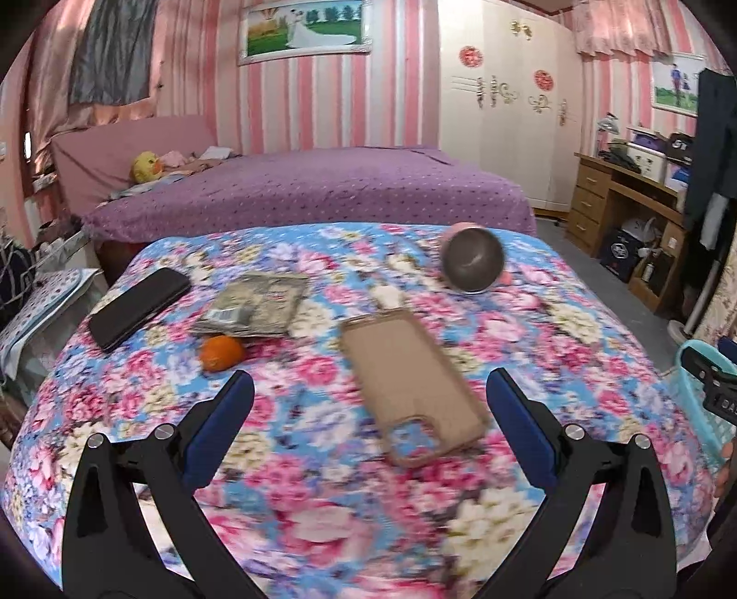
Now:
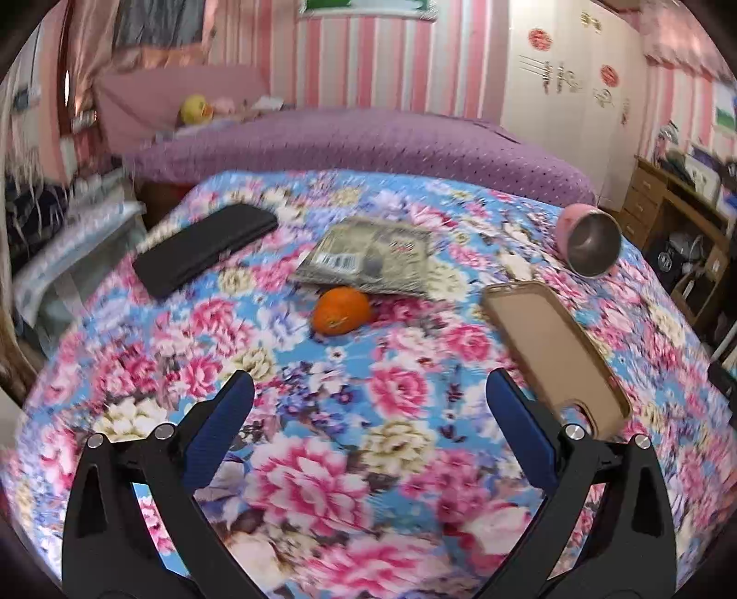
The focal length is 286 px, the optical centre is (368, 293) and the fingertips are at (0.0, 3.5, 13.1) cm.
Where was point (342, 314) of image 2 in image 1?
[216, 355]
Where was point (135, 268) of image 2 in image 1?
[90, 328]
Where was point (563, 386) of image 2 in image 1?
[406, 402]
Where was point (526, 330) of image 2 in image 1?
[376, 355]
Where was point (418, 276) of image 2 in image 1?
[280, 319]
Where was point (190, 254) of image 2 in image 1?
[127, 315]
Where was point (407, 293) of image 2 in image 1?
[268, 335]
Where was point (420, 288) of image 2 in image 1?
[280, 329]
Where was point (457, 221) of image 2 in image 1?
[339, 262]
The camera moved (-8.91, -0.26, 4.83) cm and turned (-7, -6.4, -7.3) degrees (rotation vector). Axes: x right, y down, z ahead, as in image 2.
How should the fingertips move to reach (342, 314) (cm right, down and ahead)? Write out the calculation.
In image 1: (216, 355)
Lens distortion: too large to triangulate
Estimated depth: about 18.0 cm
Right of the camera = (x - centre x) * depth / focal length = (342 - 368) * 18.0 / 286 = -1.6 cm
Down from the camera = (y - centre y) * depth / focal length = (314 - 293) * 18.0 / 286 = 1.3 cm
Offset = (right, down, depth) - fingertips = (-1.6, 1.3, 18.0) - (0.0, 3.5, 13.1) = (-1.6, -2.2, 4.9) cm
If I closed now, would that point be between the fingertips? no
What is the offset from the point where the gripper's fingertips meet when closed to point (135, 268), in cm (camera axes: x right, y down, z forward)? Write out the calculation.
In image 1: (90, 328)
Lens distortion: too large to triangulate
Estimated depth: about 20.3 cm
Right of the camera: about -22.1 cm
Down from the camera: about -2.3 cm
Offset = (right, down, depth) - fingertips = (-22.1, -2.3, 20.3) - (0.0, 3.5, 13.1) = (-22.1, -5.8, 7.2) cm
If I closed now, would that point be between the fingertips? no
